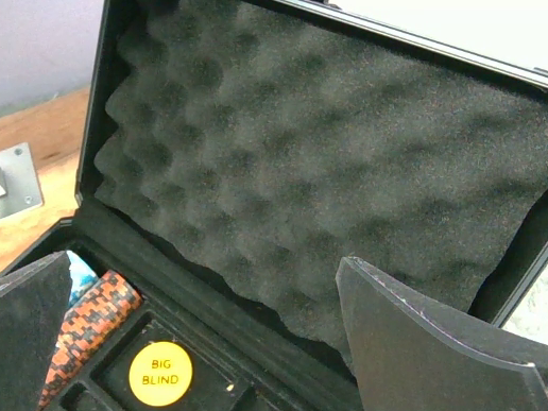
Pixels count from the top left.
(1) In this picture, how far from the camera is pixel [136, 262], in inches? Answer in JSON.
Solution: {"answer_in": 14.1}
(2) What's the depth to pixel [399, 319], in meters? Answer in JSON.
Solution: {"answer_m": 0.102}
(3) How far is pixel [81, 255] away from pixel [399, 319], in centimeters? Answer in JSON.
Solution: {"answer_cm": 34.4}
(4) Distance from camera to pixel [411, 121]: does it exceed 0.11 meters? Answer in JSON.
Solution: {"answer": true}
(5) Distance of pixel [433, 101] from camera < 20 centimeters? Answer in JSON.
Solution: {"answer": false}
